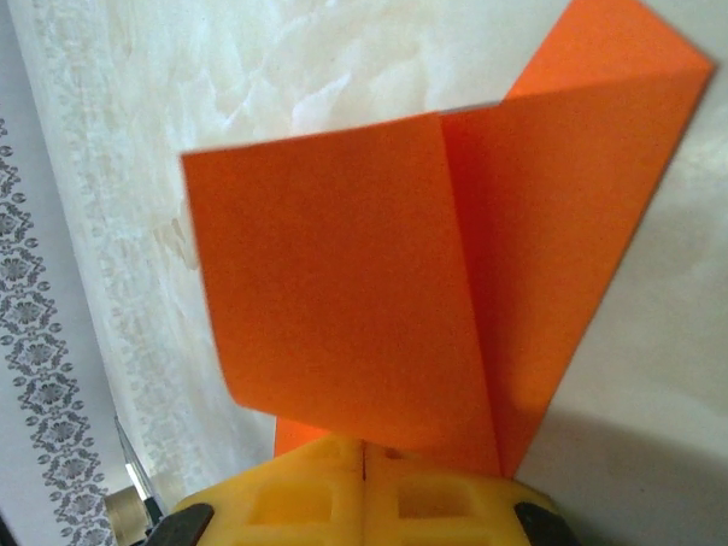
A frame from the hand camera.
Which one is farther, camera-wise: pixel (386,245) or pixel (702,333)?
A) pixel (386,245)
B) pixel (702,333)
=> A
What distance is pixel (193,462) from the camera at?
A) 27 centimetres
B) 16 centimetres
C) 46 centimetres
=> A
So how far away from us is pixel (146,242) in this picture?
A) 23 centimetres
B) 37 centimetres
=> A
Pixel (310,74) is how far from pixel (386,245)?
A) 2 centimetres
B) 1 centimetre
C) 4 centimetres
=> C
If I'm looking through this camera, how far away is pixel (36,138)?
A) 286 centimetres
B) 131 centimetres
C) 625 centimetres
D) 60 centimetres
=> D
Need depth of pixel (310,74) from the camera.
A) 9 centimetres
B) 4 centimetres
=> A
Determine whether pixel (410,247) is positioned at a distance of less than 10 centimetres from the camera.
A) No
B) Yes
=> B
